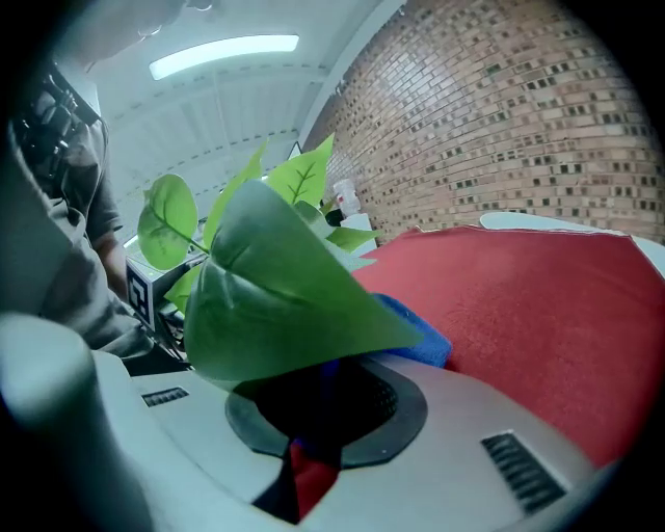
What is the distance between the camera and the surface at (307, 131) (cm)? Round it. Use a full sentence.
Seen from the camera, the surface at (307, 131) lies at a depth of 259 centimetres.
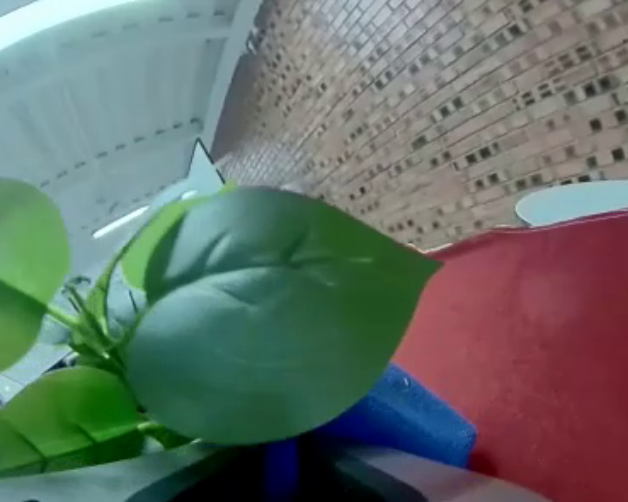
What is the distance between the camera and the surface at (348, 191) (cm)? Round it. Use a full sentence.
Seen from the camera, the surface at (348, 191) lies at a depth of 210 centimetres.
